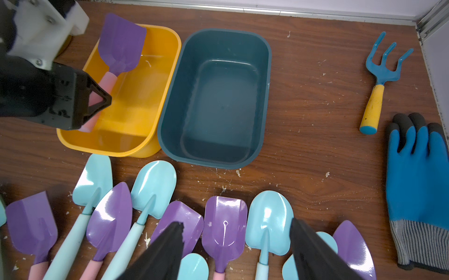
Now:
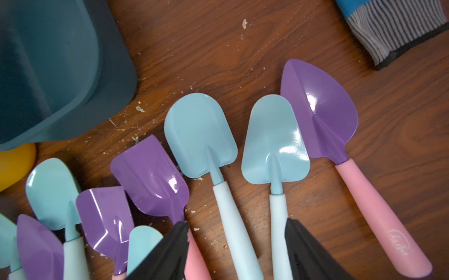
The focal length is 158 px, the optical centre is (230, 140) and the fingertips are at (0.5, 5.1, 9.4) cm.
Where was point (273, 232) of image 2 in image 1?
out of view
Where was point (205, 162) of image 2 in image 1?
[260, 240]
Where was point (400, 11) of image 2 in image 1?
[423, 241]
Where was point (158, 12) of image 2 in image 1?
[281, 130]
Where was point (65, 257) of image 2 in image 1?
[129, 235]
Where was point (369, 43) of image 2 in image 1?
[399, 247]
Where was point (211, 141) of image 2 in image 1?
[273, 230]
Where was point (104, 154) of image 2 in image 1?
[198, 182]
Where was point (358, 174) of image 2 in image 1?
out of view
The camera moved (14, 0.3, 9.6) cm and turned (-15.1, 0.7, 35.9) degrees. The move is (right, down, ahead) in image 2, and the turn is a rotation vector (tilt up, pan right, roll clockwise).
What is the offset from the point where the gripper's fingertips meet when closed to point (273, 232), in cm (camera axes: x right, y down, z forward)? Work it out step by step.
Match in image 1: out of view, so can't triangulate
Depth by eye ≈ 16.9 cm
Right of the camera ≈ 4.6 cm
Down from the camera ≈ 9.2 cm
Offset = (right, down, depth) − fingertips = (4.6, 9.2, 16.9) − (0.5, 5.1, 9.4) = (4.1, 4.1, 7.5) cm
If I closed now, would that point be between the fingertips? no
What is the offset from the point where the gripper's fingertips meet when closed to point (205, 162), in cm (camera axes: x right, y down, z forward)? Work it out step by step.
Match in image 1: (260, 240)
Lens distortion: small
Corrected for the turn = (260, 240) rotated by (15.1, -0.7, -35.9) degrees = (291, 160)
Disparity in x = 291 − 205 = 86 px
Pixels from centre = 291 − 230 = 61 px
Depth = (focal length × move right − pixels from centre × move ahead) ÷ disparity = (158 × 14 − 61 × 9.6) ÷ 86 = (2212 − 585.6) ÷ 86 = 1626.4 ÷ 86 = 18.9 cm
Right of the camera ≈ -2.9 cm
Down from the camera ≈ 2.4 cm
Offset = (right, down, depth) − fingertips = (-2.9, 2.4, 18.9) − (0.5, 5.1, 9.4) = (-3.4, -2.7, 9.5) cm
If I closed now, would that point be between the fingertips? no
